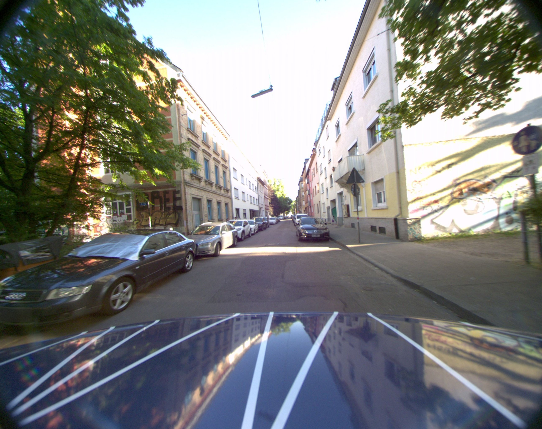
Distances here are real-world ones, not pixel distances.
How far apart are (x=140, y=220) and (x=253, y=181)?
88.2ft

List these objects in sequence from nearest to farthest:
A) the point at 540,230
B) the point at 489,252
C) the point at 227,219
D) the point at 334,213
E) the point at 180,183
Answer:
1. the point at 540,230
2. the point at 489,252
3. the point at 180,183
4. the point at 227,219
5. the point at 334,213

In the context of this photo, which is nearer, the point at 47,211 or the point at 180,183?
the point at 47,211

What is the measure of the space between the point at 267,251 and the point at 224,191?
13477 mm

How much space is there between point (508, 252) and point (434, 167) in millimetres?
3652

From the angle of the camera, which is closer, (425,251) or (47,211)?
(425,251)

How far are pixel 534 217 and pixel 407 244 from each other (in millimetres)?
4217

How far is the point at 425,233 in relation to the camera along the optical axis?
768 centimetres

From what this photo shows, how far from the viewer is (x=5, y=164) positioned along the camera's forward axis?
6.65 m

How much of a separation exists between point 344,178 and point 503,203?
7.61 metres

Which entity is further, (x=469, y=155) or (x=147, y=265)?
(x=469, y=155)

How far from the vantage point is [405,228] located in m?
7.80

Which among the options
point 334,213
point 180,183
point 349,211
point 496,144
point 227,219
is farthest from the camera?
point 334,213

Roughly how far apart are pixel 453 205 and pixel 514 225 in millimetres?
4034

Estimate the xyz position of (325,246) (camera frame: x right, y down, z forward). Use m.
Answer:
(2.70, 1.52, 9.64)

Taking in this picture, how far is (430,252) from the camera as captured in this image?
6260mm

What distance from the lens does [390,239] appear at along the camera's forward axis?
351 inches

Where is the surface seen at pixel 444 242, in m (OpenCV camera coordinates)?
(6.62, 0.98, 7.29)

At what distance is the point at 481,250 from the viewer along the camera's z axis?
19.5 ft

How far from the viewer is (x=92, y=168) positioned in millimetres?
7796

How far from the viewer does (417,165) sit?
7678mm

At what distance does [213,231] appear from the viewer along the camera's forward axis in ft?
35.9

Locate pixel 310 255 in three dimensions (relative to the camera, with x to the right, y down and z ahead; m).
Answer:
(1.59, 1.56, 7.78)
